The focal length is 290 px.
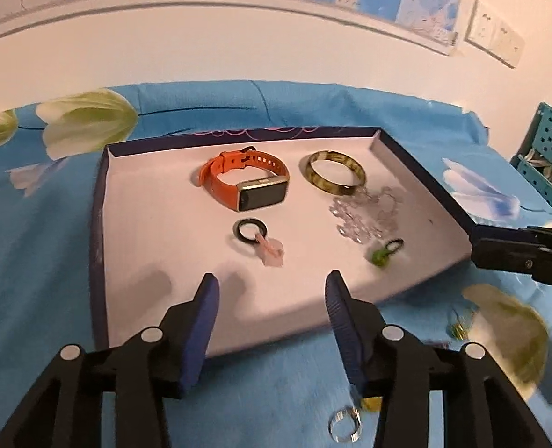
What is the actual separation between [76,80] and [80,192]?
0.486 ft

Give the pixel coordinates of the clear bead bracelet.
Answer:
(367,216)

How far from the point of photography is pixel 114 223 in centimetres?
18.9

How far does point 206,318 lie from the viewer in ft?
0.318

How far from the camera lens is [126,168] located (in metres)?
0.224

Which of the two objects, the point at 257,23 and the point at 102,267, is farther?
the point at 257,23

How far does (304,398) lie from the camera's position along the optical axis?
5.43 inches

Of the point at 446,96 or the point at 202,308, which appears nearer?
the point at 202,308

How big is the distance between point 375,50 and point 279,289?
352 mm

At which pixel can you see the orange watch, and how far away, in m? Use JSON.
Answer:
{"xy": [245, 183], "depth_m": 0.209}

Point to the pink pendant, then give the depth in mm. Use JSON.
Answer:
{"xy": [271, 253], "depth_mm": 200}

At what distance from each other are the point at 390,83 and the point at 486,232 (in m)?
0.316

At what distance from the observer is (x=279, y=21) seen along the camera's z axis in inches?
10.72

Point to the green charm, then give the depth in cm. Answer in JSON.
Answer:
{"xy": [383, 253], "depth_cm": 20.8}

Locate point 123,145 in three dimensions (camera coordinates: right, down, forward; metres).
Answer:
(-0.130, -0.065, 0.215)

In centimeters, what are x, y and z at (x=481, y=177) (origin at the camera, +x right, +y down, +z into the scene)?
(31.6, -6.5, 35.5)

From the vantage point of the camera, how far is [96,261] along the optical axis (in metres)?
0.141

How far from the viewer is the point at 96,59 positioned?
22.8 cm

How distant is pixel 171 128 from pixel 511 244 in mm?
333

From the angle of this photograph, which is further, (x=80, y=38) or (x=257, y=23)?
(x=257, y=23)

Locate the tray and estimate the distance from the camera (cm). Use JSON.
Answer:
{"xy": [100, 232], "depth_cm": 16.1}

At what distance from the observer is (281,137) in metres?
0.274

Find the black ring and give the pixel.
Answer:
(251, 230)
